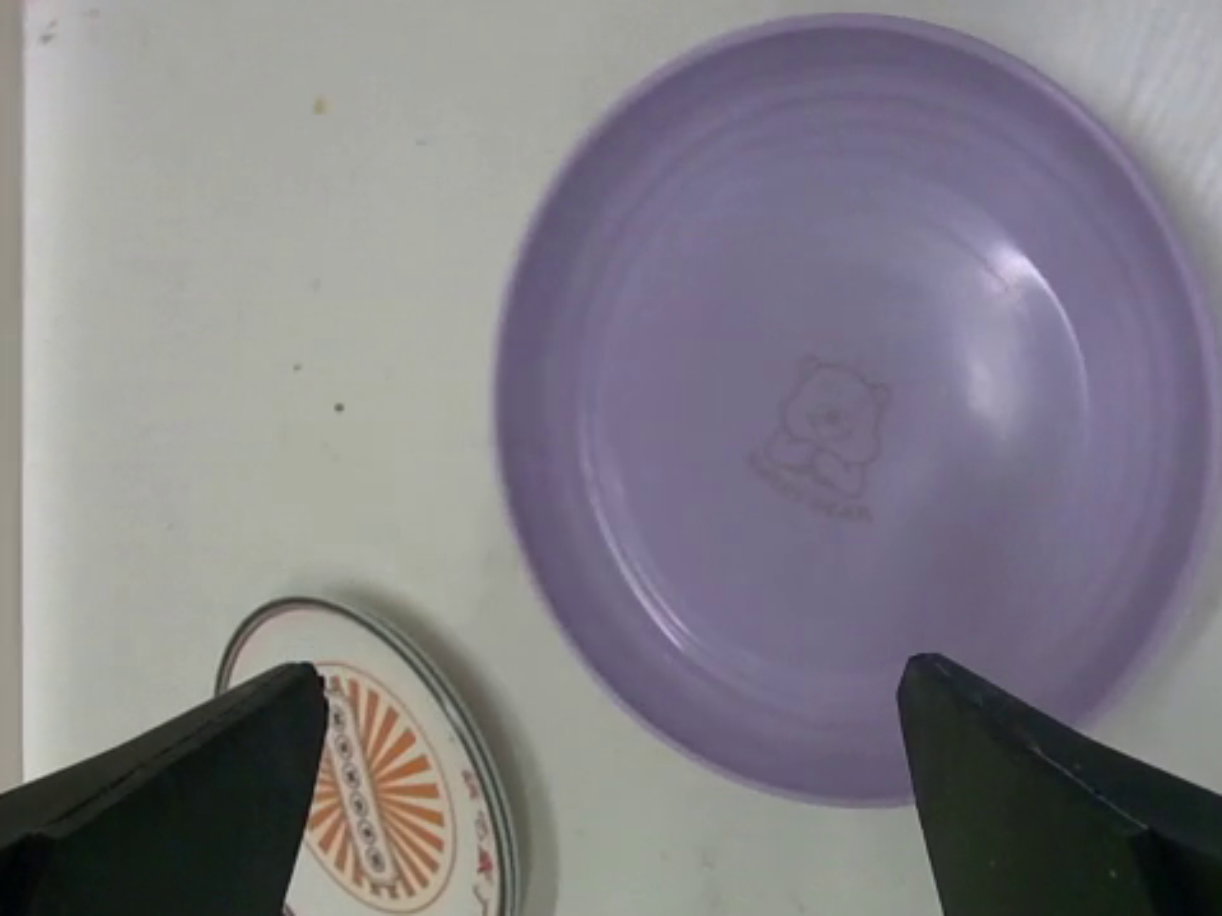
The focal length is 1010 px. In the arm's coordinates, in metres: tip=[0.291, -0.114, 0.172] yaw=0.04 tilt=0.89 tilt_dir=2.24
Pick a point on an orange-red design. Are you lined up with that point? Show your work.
Orange-red design: at (381, 810)
Going straight down, the gripper lands at: (944, 539)
Gap right in the picture ≈ -0.230 m
Gap up in the picture ≈ -0.137 m
Picture right, in the arm's axes = (cos(yaw), sin(yaw)) = (cos(0.04), sin(0.04)) = (0.999, 0.040)
Picture up, in the arm's axes = (-sin(yaw), cos(yaw)) = (-0.040, 0.999)
Move = gap right · picture right + gap up · picture up = -0.230 · (0.999, 0.040) + (-0.137) · (-0.040, 0.999) = (-0.224, -0.146) m
New position = tip + move = (0.291, -0.114) + (-0.224, -0.146) = (0.067, -0.260) m
Length of the move = √((-0.224)² + (-0.146)²) = 0.267 m
Lined up (within 0.02 m)? 0.267 ≥ 0.02, so no
